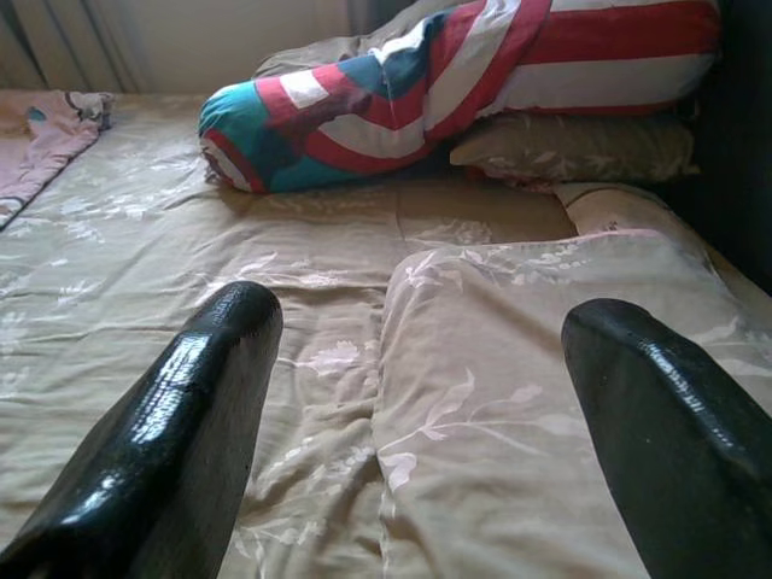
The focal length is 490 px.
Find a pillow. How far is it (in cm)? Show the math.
Pixel: (521, 147)
Edge pixels: (454, 148), (691, 148)
Size in pixels = 691 − 454 = 237 px
True size ≈ 40.0 cm
Distance from the camera = focal length × true size ÷ size in pixels = 490 × 40.0 ÷ 237 = 82.7 cm
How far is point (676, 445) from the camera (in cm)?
6.7
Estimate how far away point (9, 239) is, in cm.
77.5
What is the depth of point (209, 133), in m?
0.833
